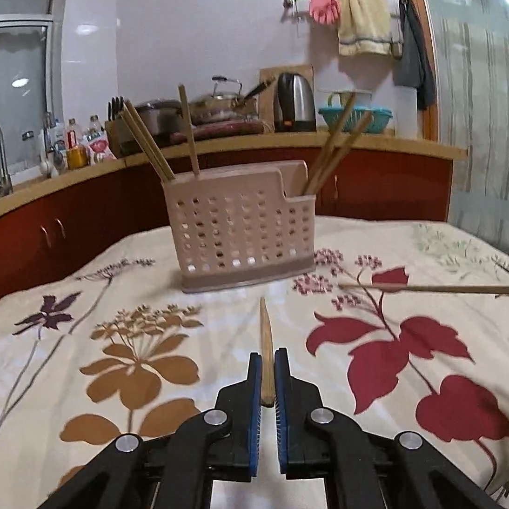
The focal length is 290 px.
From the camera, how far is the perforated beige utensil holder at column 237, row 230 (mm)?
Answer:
Close to 332 mm.
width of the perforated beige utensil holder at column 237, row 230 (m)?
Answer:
I'd put it at 0.177 m.
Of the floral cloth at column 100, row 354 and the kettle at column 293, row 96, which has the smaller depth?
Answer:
I'd say the floral cloth.
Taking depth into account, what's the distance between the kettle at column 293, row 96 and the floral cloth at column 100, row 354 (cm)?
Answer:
Approximately 89.7 cm.
